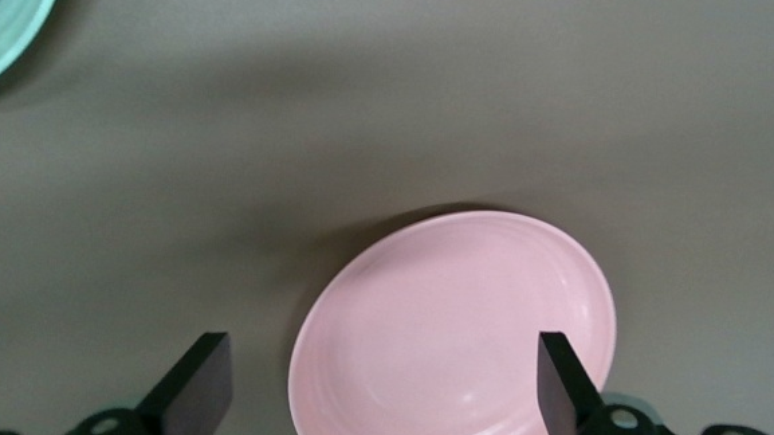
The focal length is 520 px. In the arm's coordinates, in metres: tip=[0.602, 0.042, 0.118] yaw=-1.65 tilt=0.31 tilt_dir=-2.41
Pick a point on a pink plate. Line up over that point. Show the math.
Pink plate: at (412, 368)
Where the gripper would land: (346, 197)
Offset right in the picture: about 0.032 m
Offset up in the picture: about -0.116 m
Picture right, in the arm's axes = (cos(yaw), sin(yaw)) = (cos(-1.65), sin(-1.65)) = (-0.079, -0.997)
Picture up, in the arm's axes = (-sin(yaw), cos(yaw)) = (0.997, -0.079)
Move = offset right * picture right + offset up * picture up = 0.032 * (-0.079, -0.997) + (-0.116) * (0.997, -0.079) = (-0.118, -0.023) m
New position = tip + move = (0.602, 0.042) + (-0.118, -0.023) = (0.484, 0.019) m
Length of the move = sqrt((-0.118)^2 + (-0.023)^2) = 0.120 m
Lined up before moving (within 0.02 m)? 0.120 >= 0.02, so no
